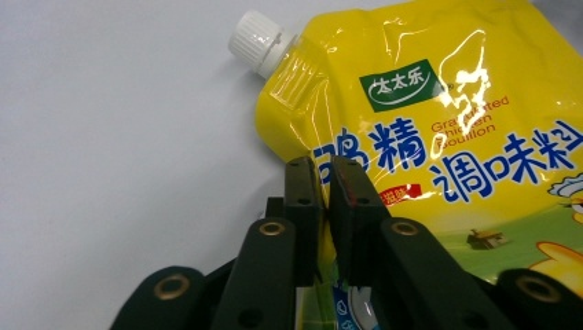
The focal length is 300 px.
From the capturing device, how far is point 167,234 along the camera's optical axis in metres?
0.11

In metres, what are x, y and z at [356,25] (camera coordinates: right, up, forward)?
(0.029, 0.063, 0.134)

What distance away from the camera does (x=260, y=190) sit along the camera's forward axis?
0.378 ft

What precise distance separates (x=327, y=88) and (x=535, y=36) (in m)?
0.09

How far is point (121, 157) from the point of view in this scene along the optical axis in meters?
0.12

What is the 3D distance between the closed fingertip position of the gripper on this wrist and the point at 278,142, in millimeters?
23

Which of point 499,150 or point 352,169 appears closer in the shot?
point 352,169

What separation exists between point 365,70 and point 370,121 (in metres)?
0.03

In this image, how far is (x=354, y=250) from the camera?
0.248 ft

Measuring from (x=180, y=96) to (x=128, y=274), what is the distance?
0.245ft

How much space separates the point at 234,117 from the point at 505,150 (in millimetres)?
109

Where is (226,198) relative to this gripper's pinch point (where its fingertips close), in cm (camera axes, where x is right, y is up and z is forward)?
(-3.5, -0.5, 0.0)

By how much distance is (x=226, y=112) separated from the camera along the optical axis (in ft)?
0.42

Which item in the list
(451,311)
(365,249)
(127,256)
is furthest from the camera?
(127,256)

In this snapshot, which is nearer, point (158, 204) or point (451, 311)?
point (451, 311)

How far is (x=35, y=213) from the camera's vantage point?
111 mm

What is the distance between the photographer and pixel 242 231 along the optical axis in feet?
0.36

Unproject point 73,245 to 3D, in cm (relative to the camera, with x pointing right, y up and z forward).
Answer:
(-7.9, -2.9, 10.7)

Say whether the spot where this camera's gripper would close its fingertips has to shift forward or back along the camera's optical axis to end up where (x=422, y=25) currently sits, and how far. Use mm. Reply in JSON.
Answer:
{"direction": "forward", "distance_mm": 22}

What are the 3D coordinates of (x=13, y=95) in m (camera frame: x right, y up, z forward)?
(-0.124, 0.031, 0.132)

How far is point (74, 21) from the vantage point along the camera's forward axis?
0.493ft

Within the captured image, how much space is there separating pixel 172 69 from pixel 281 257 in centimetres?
11.4

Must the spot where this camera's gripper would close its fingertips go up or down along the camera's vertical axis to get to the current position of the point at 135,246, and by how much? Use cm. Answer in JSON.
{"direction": "down", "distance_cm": 2.2}

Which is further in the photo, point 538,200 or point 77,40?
point 77,40

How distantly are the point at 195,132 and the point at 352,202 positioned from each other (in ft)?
0.26

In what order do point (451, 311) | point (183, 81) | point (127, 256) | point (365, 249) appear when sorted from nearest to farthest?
point (451, 311), point (365, 249), point (127, 256), point (183, 81)

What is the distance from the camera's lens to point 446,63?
0.13 meters
